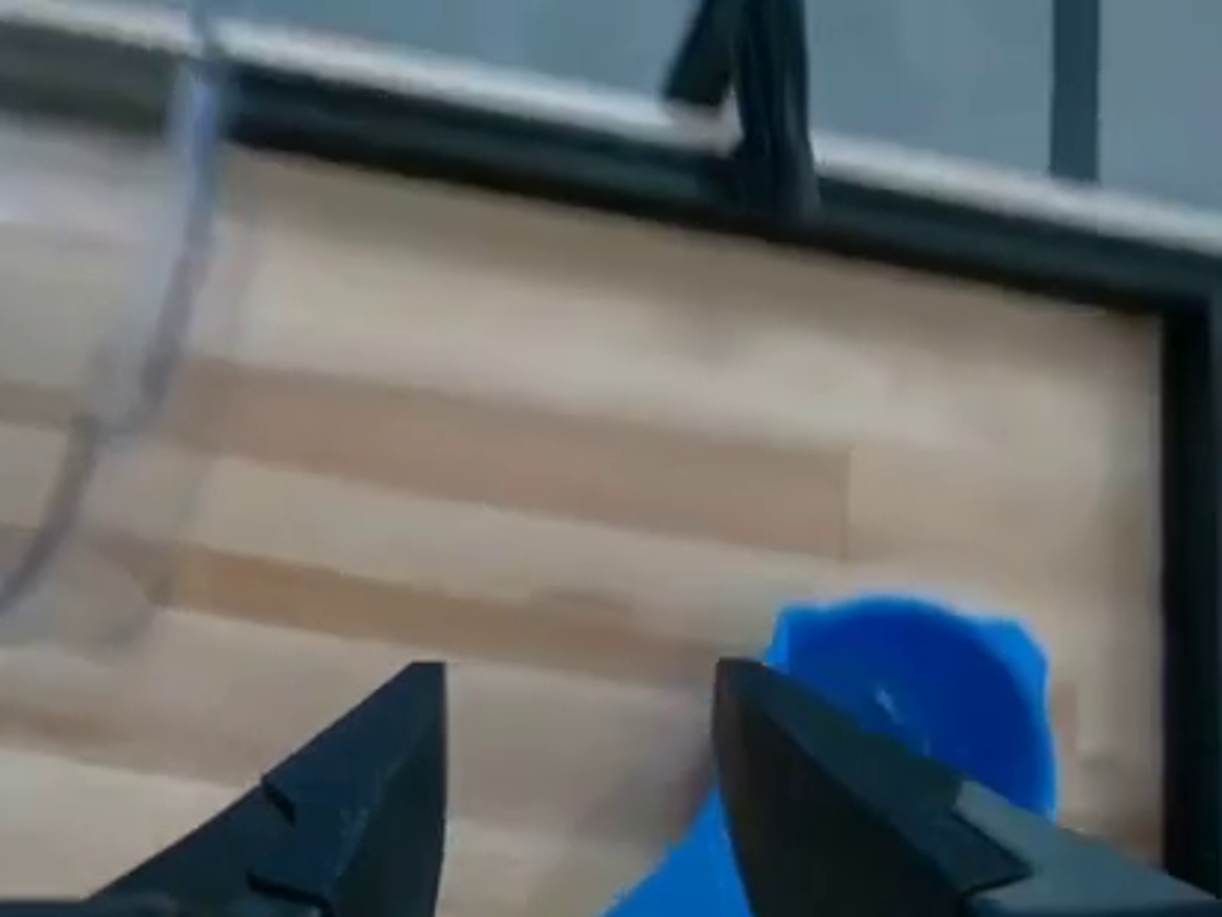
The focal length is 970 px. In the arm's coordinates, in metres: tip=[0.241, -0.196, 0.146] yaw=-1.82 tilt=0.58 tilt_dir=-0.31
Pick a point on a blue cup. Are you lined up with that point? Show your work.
Blue cup: pixel (933, 670)
Going straight down, the gripper lands at: (510, 730)
Error right in the image ≈ 0.103 m
Error up in the image ≈ 0.014 m
Image right, in the arm's axes = (cos(yaw), sin(yaw)) = (cos(-1.82), sin(-1.82)) = (-0.247, -0.969)
Image up, in the arm's axes = (-sin(yaw), cos(yaw)) = (0.969, -0.247)
Move = error right × image right + error up × image up = 0.103 × (-0.247, -0.969) + 0.014 × (0.969, -0.247) = (-0.012, -0.103) m
Goal = tip + move = (0.241, -0.196) + (-0.012, -0.103) = (0.229, -0.299) m
Length of the move = √((-0.012)² + (-0.103)²) = 0.104 m
Lined up (within 0.02 m)? 0.104 ≥ 0.02, so no
